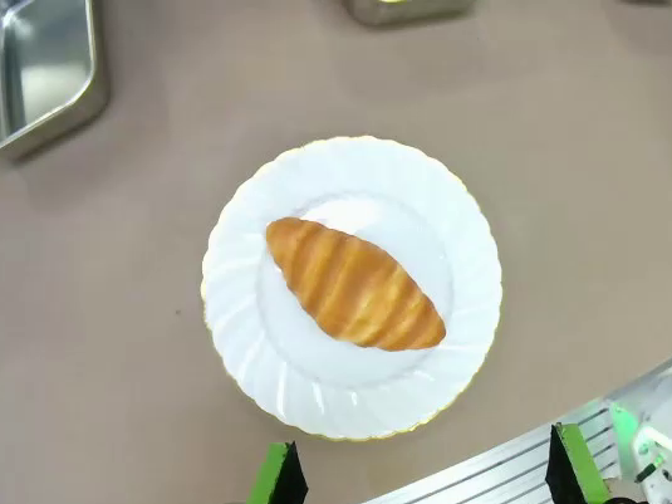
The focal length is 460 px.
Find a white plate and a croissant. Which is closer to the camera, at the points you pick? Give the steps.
White plate: at (374, 189), depth: about 34.1 cm
Croissant: at (346, 282), depth: about 30.8 cm
Compare the depths: 30.8 < 34.1
Closer to the camera: croissant
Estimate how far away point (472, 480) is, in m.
0.535
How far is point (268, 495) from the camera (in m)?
0.110
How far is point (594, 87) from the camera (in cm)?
38.8
